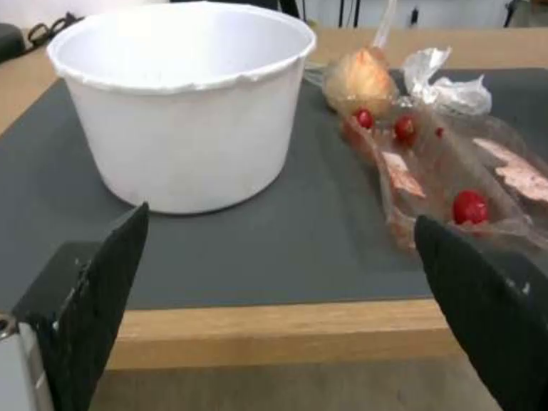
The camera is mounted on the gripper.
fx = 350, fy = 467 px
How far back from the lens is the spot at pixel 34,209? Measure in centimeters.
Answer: roughly 28.2 cm
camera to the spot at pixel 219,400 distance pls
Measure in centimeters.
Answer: roughly 100.7 cm
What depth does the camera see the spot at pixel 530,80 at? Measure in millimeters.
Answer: roughly 573 mm
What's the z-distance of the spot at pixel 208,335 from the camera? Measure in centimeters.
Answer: roughly 21.4 cm
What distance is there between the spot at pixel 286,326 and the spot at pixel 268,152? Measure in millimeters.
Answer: roughly 120 mm
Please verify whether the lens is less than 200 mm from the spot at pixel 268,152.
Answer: no
